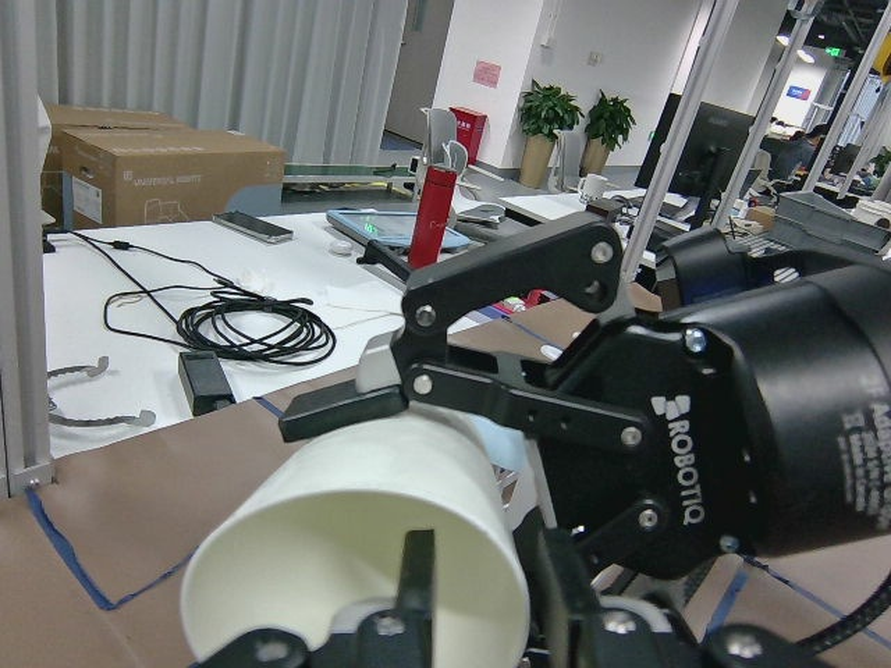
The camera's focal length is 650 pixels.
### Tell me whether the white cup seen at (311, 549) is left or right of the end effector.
left

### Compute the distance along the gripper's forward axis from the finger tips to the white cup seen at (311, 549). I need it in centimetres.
1.3 cm

